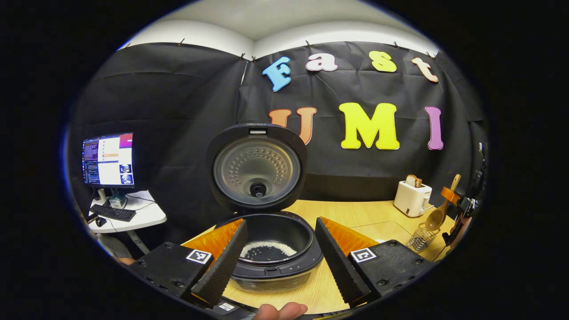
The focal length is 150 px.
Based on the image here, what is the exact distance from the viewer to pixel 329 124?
72.7 centimetres

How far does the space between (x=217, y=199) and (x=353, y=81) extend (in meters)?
0.89

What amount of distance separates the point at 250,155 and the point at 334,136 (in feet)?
1.90

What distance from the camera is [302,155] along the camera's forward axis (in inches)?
11.07

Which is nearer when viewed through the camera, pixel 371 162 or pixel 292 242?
pixel 292 242

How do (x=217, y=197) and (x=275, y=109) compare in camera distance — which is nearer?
(x=217, y=197)

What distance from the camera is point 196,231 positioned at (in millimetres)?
799

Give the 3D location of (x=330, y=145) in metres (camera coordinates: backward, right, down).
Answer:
(-0.733, 0.258, -0.101)

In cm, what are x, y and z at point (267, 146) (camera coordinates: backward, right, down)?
(-26.6, -3.0, -3.4)

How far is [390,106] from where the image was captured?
0.52 metres

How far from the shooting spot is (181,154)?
0.72 meters

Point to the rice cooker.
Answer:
[267,260]

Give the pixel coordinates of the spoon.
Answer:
(437, 215)

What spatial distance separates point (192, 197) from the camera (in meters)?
0.79

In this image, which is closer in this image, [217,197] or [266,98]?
[217,197]

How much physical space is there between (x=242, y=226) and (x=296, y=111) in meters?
0.82

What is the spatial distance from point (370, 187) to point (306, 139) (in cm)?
47.3

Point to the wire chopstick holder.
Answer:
(420,238)

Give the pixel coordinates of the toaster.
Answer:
[412,199]

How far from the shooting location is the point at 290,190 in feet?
1.10

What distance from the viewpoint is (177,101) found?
627 millimetres
